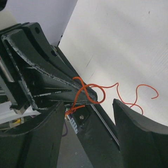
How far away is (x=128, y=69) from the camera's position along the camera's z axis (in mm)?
347

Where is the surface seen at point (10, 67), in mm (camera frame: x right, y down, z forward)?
(-77, -17, 148)

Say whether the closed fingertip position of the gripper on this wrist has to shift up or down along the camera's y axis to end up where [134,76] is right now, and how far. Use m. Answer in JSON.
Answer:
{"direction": "up", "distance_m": 0.039}

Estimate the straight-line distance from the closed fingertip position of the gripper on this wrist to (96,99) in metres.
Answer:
0.027

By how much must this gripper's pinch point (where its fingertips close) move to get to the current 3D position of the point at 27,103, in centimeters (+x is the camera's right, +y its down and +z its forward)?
(-7.9, 0.6, 3.2)

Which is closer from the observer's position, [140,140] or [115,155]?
[140,140]

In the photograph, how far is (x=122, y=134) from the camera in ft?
0.359

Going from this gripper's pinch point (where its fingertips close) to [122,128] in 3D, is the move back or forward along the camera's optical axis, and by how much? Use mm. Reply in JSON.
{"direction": "back", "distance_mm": 42}

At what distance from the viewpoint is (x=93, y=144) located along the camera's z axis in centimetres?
43.2

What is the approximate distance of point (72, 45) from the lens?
531 millimetres

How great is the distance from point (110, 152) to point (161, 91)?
0.723 ft

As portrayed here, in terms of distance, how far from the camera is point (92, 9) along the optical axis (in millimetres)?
448

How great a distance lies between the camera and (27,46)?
146 mm

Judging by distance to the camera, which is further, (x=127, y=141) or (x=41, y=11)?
(x=41, y=11)

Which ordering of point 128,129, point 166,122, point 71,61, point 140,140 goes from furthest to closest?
1. point 71,61
2. point 166,122
3. point 128,129
4. point 140,140

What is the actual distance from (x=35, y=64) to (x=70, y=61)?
0.396 meters

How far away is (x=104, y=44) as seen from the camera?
0.409 meters

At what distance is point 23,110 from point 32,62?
0.069 m

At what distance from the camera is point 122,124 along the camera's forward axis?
0.106m

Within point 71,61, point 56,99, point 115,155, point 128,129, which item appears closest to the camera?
point 128,129

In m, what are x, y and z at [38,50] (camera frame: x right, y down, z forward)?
(-0.053, -0.039, 0.162)

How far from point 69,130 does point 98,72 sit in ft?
0.873

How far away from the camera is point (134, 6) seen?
0.336 m

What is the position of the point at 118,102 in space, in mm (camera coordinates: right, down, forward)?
(33, 18, 129)

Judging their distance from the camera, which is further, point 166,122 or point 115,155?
point 115,155

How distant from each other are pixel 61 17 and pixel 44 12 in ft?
0.254

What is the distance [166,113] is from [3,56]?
0.304 m
